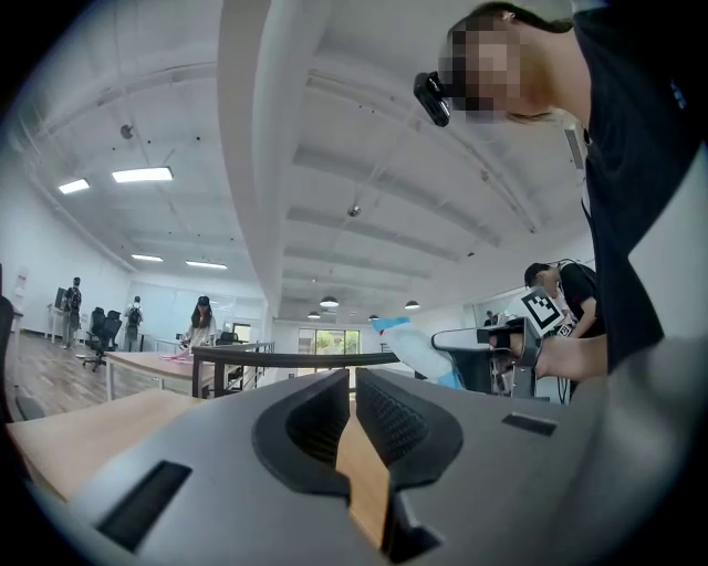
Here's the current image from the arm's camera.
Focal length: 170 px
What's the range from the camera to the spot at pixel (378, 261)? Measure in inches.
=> 226.6 in
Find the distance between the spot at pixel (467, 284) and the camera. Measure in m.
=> 5.310 m
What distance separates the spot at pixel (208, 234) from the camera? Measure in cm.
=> 388.9 cm
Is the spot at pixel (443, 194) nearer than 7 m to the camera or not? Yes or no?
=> yes
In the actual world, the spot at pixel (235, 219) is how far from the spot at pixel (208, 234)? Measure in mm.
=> 1379 mm
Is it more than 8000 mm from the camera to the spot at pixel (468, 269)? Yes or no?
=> no
